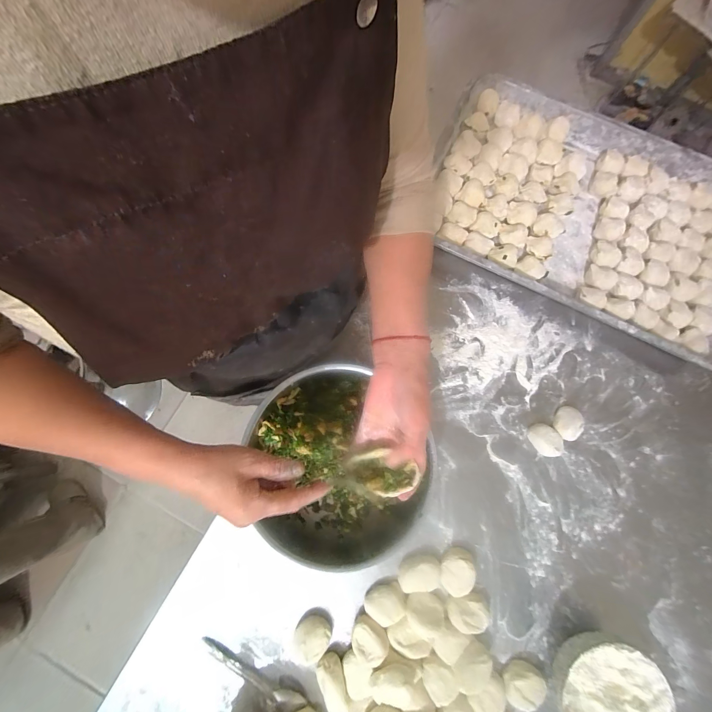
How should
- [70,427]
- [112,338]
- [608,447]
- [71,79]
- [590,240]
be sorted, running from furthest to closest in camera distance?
[590,240]
[608,447]
[70,427]
[112,338]
[71,79]

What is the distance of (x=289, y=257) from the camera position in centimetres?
21.0

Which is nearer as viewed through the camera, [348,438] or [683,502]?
[348,438]

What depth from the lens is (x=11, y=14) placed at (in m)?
0.090

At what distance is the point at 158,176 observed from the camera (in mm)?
139

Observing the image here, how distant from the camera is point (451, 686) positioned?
0.403 m

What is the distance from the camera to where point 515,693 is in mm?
411

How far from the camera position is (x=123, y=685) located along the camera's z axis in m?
0.403

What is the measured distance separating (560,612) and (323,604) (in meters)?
0.347

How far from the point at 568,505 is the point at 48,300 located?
25.01 inches

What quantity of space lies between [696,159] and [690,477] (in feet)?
1.884

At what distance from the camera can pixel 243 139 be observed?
14.5cm

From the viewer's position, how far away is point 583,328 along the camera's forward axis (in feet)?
1.708

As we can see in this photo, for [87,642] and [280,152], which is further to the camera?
[87,642]

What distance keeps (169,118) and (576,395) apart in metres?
0.602

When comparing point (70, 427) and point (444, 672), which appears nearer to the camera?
point (70, 427)

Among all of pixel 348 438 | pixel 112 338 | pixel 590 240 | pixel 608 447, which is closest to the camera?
pixel 112 338

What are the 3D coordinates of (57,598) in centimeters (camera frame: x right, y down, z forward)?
(-103.5, 84.3, 104.7)

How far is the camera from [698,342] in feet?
1.583

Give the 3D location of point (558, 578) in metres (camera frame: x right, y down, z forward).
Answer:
(0.303, 0.333, 0.451)

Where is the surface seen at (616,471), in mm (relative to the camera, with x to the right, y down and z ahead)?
(417, 185, 484)

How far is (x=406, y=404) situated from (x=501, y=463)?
287mm

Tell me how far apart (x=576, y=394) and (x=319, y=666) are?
0.554m
